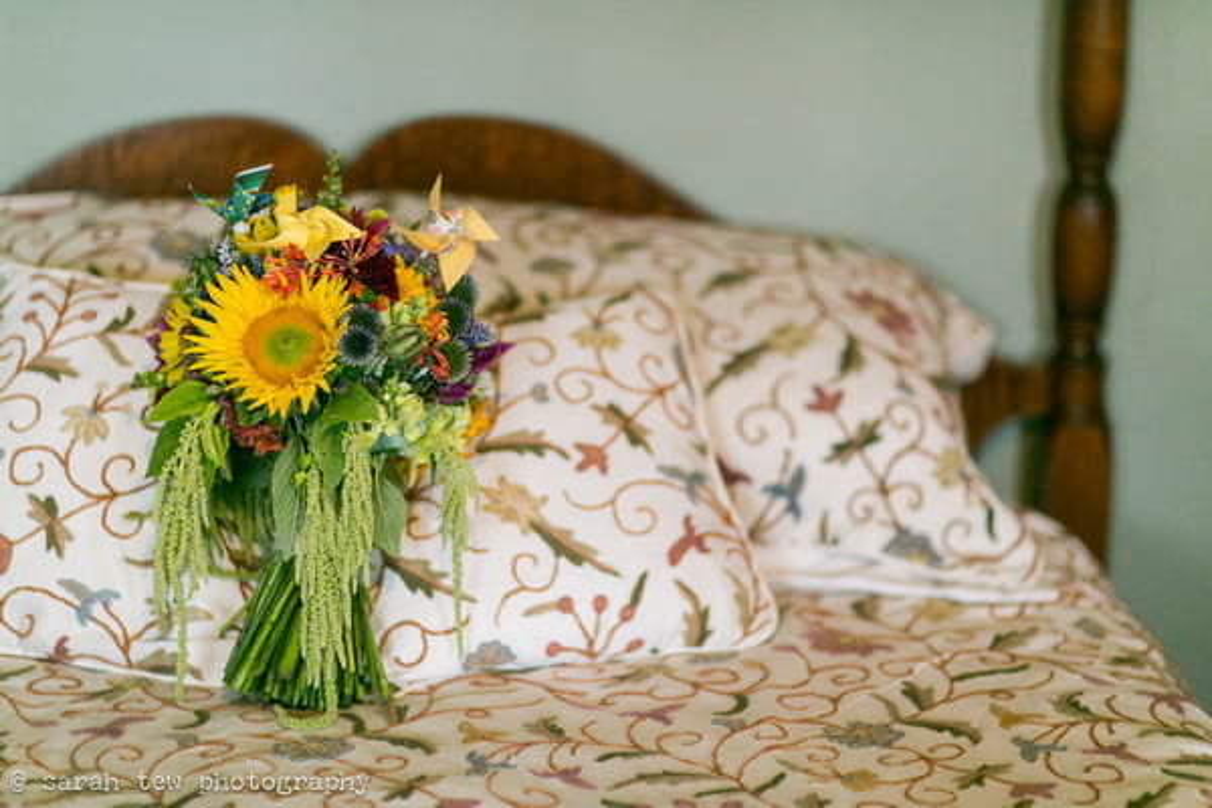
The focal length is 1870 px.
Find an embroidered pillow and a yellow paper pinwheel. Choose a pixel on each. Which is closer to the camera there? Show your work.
Embroidered pillow: pixel (586, 508), depth ≈ 159.0 cm
Yellow paper pinwheel: pixel (295, 227), depth ≈ 139.5 cm
Depths: 139.5 < 159.0
Answer: yellow paper pinwheel
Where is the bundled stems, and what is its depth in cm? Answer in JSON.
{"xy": [283, 655], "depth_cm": 146.8}
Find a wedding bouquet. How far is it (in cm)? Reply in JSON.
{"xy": [312, 425], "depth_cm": 142.3}
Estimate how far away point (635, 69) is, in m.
2.15
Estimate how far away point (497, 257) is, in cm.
185.1
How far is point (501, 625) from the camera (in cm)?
154.0
